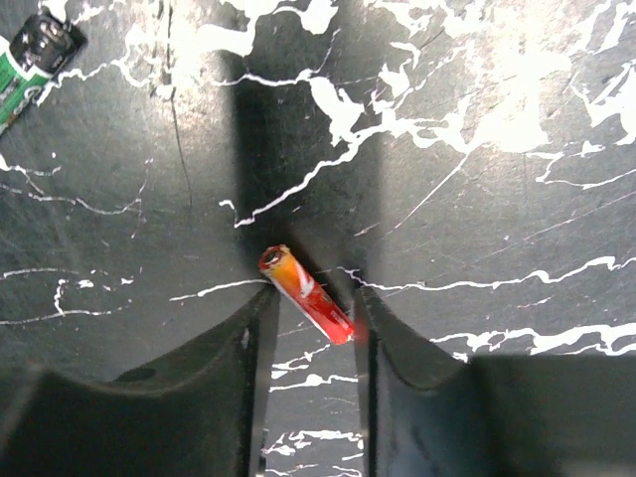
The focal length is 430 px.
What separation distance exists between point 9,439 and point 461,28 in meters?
0.12

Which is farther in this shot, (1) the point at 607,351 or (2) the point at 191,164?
(1) the point at 607,351

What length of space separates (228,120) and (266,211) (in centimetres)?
3.0

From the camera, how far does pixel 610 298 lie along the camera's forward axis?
16.1 cm

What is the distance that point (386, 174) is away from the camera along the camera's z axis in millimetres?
128

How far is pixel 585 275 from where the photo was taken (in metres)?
0.15

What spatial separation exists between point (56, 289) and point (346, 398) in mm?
120

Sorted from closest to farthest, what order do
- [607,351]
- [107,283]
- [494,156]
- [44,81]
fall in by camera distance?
[44,81], [494,156], [107,283], [607,351]

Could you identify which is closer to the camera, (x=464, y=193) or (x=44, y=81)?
(x=44, y=81)

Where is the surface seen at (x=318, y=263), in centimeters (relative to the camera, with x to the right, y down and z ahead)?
(0.0, 0.9, 14.6)

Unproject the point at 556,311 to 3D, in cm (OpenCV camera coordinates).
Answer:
(9.3, 2.9, 16.3)

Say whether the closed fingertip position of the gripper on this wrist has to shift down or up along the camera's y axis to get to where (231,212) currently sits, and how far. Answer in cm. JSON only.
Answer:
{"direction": "up", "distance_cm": 2.7}

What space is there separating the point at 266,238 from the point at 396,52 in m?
0.07

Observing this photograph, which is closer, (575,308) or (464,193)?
(464,193)

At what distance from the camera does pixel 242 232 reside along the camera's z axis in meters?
0.14

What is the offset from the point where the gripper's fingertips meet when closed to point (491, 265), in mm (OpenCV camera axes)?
(63, -9, 0)

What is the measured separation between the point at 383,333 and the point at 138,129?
8.4 cm

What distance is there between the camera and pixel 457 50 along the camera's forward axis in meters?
0.11

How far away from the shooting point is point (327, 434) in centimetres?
20.2

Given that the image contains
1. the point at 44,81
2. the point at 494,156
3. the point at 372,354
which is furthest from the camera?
the point at 494,156

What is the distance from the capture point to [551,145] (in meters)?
0.12

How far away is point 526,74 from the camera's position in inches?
4.46

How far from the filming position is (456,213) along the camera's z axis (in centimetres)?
13.7

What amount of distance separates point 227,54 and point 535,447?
4.20 inches

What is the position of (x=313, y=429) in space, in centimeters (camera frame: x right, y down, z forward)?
(-0.2, 8.9, 19.9)

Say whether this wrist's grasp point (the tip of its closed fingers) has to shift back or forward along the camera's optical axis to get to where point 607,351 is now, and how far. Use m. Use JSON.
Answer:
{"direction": "forward", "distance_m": 0.028}

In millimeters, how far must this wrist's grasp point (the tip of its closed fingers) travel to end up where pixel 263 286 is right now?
17
